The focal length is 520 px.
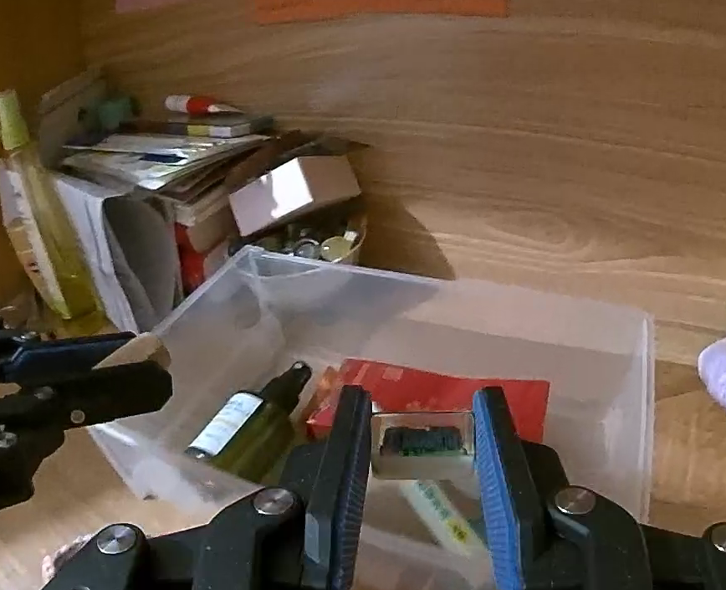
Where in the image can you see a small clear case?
(423, 444)

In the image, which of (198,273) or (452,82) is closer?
(452,82)

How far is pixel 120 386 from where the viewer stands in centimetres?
15.6

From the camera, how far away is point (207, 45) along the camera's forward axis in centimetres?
40.2

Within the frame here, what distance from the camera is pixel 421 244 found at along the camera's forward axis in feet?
1.340

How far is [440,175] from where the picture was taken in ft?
1.211

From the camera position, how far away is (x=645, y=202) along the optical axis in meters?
0.301

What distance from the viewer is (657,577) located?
60 millimetres

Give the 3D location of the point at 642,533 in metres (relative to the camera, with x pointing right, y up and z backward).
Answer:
(0.042, -0.038, -0.065)

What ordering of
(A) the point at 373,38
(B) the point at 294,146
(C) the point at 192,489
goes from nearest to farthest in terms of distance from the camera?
(C) the point at 192,489, (A) the point at 373,38, (B) the point at 294,146

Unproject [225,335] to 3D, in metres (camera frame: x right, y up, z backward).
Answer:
(-0.089, -0.026, -0.326)

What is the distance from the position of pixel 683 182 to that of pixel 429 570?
274 mm

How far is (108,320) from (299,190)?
0.222m

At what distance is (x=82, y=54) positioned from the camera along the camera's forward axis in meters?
0.478

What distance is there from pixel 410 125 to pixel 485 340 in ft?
0.544

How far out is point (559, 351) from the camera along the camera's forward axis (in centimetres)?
27.7

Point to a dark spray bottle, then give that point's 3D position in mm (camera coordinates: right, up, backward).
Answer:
(246, 423), at (-61, -66, -256)

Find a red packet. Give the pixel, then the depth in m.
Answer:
[442,390], 0.281 m

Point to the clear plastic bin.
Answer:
(635,390)

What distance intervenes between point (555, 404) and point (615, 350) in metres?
0.054

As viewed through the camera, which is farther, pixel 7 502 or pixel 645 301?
pixel 645 301
